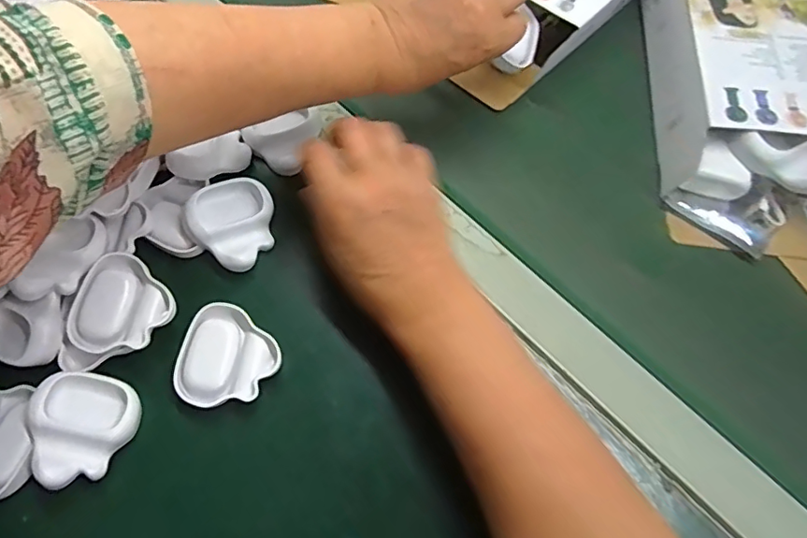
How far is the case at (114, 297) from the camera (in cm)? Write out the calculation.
Edges: (69, 310), (175, 309)
True size ≈ 6.9 cm
Size in the image = √((175 − 69)² + (310 − 309)²) = 106 px
Focal length ≈ 530 px
Depth = focal length × true size ÷ size in the image = 530 × 6.9 ÷ 106 = 34.5 cm
